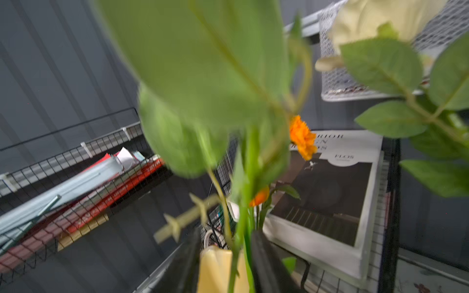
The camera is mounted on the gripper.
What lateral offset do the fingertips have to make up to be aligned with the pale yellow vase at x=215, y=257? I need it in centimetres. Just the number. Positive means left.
2.1

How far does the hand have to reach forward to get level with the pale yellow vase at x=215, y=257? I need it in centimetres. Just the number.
7.0

